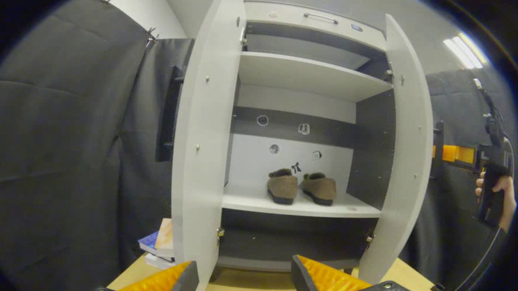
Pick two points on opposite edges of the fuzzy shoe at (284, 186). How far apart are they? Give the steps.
Real size ≈ 8.9 cm
Edge pixels: (267, 186), (297, 186)
Apparent size = 297 - 267 = 30 px
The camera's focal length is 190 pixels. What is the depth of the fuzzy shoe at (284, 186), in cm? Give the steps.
Distance = focal length · real size / apparent size = 190 · 8.9 / 30 = 56.4 cm
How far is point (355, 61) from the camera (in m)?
0.516
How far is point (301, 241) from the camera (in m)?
0.602
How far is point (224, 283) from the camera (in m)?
0.512
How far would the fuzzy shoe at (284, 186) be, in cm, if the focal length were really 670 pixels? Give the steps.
Distance = focal length · real size / apparent size = 670 · 8.9 / 30 = 198.8 cm
